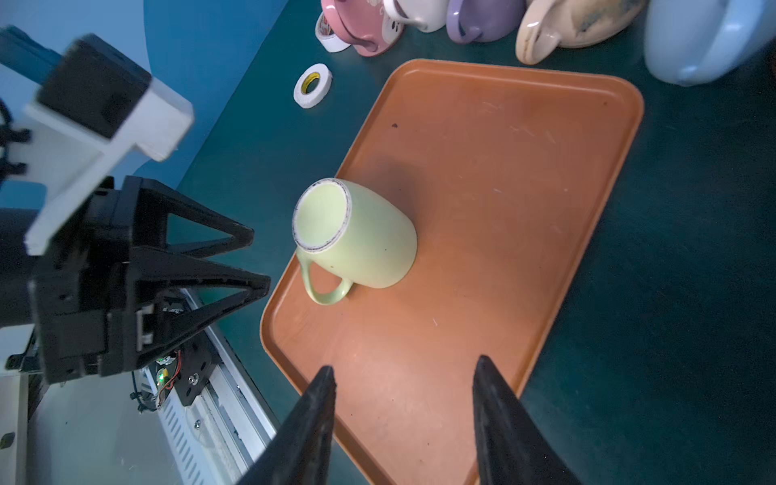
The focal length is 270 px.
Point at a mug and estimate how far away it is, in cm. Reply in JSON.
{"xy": [354, 235], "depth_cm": 22.0}
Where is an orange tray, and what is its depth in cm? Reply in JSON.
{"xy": [491, 148], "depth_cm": 27.7}
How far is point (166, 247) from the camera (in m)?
0.17
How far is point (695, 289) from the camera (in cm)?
18.2
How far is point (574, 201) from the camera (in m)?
0.23
